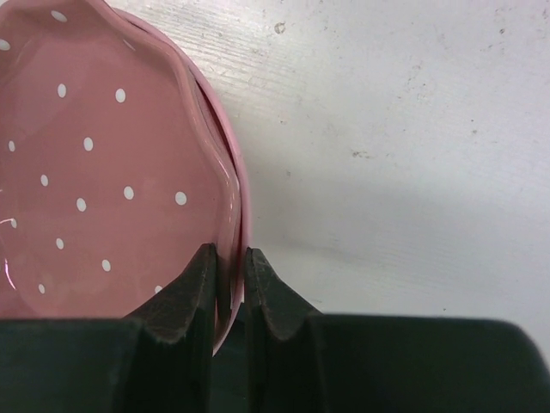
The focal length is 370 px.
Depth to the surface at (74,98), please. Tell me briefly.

Estimated at 16 centimeters.

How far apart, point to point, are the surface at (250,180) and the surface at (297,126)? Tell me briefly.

It's about 4 centimeters.

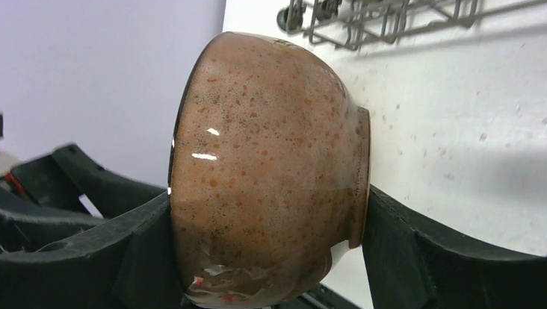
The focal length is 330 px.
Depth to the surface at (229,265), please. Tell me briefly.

Estimated at 10 centimeters.

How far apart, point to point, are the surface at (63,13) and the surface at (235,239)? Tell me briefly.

It's about 73 centimeters.

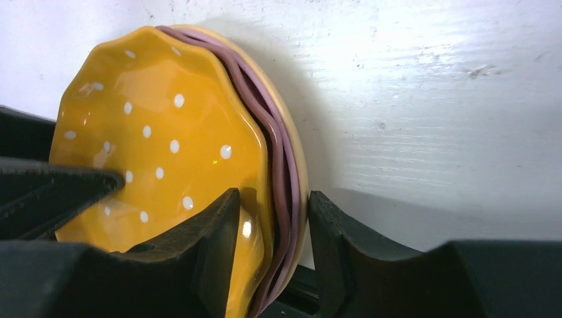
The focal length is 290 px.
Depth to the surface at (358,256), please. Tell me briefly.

Estimated at 6 centimeters.

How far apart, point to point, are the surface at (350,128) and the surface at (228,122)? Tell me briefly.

It's about 6 centimeters.

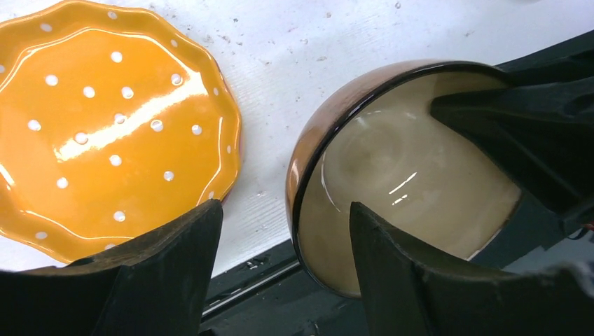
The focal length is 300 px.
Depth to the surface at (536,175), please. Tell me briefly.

Estimated at 14 centimeters.

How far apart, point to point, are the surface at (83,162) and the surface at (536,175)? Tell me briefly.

It's about 29 centimeters.

